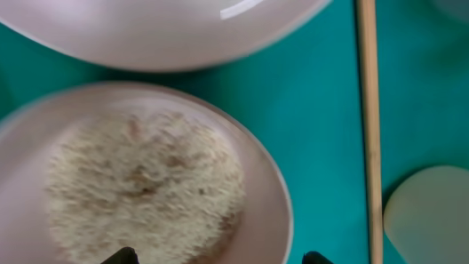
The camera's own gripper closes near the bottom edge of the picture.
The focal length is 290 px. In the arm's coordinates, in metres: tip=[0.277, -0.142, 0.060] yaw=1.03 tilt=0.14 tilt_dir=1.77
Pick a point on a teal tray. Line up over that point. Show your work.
Teal tray: at (286, 90)
Where the gripper would land: (208, 189)
Error right in the image ≈ 0.038 m
Error up in the image ≈ 0.048 m
Image right, in the arm's axes = (cos(yaw), sin(yaw)) = (cos(1.03), sin(1.03)) = (0.515, 0.857)
Image up, in the arm's axes = (-sin(yaw), cos(yaw)) = (-0.857, 0.515)
Move = error right * image right + error up * image up = 0.038 * (0.515, 0.857) + 0.048 * (-0.857, 0.515) = (-0.022, 0.057) m
Target = tip + move = (0.277, -0.142) + (-0.022, 0.057) = (0.255, -0.085) m
Distance to move = sqrt((-0.022)^2 + 0.057^2) = 0.061 m
Lined up already (within 0.02 m)? 0.061 >= 0.02, so no
